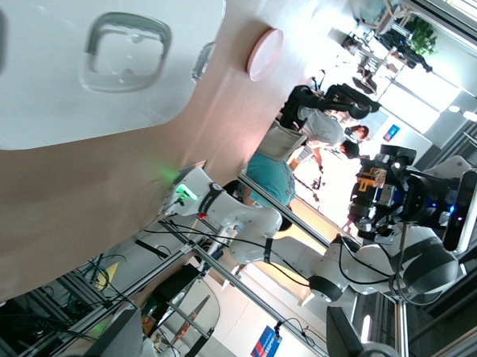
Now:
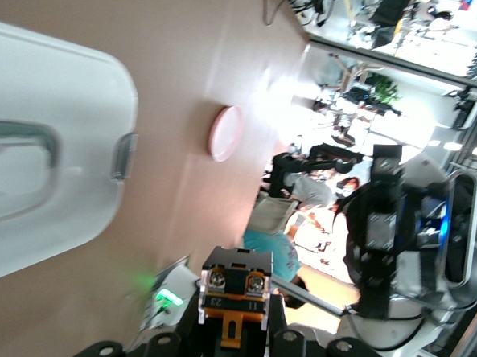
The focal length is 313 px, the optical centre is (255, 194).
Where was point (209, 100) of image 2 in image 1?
[258, 19]
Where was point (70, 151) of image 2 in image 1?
[174, 49]
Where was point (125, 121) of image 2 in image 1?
[213, 31]
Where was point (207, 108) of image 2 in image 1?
[254, 27]
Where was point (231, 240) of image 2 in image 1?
[242, 157]
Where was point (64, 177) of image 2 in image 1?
[166, 68]
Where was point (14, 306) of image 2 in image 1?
[84, 165]
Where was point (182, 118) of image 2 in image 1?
[233, 32]
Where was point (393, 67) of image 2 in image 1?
[437, 21]
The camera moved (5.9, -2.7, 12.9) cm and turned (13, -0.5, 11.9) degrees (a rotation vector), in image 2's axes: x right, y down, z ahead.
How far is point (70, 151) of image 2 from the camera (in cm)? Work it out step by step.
Match in image 1: (174, 49)
Lens distortion: small
Corrected for the turn = (174, 49) rotated by (-13, 0.5, -11.9) degrees = (163, 146)
Parallax in x = 163 - 70 = 93 px
Pixels from centre = 163 - 255 = -92 px
Depth = (focal length × move right - pixels from centre × move ahead) / parallax = (313 × 5.9 - (-92) × 12.9) / 93 = (1846.7 - (-1186.8)) / 93 = 3033.5 / 93 = 32.6 cm
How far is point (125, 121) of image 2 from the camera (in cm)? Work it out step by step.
Match in image 1: (213, 31)
Lens distortion: small
Corrected for the turn = (213, 31) rotated by (-13, 0.5, -11.9) degrees = (196, 123)
Parallax in x = 196 - 125 = 71 px
Pixels from centre = 196 - 255 = -59 px
Depth = (focal length × move right - pixels from centre × move ahead) / parallax = (313 × 5.9 - (-59) × 12.9) / 71 = (1846.7 - (-761.1)) / 71 = 2607.8 / 71 = 36.7 cm
